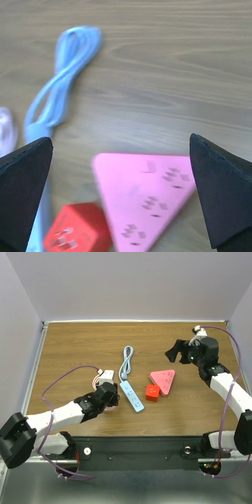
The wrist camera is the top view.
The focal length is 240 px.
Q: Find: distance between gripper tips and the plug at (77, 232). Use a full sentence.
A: Distance from the claw tips to the plug at (77, 232) is estimated at 18.2 cm.
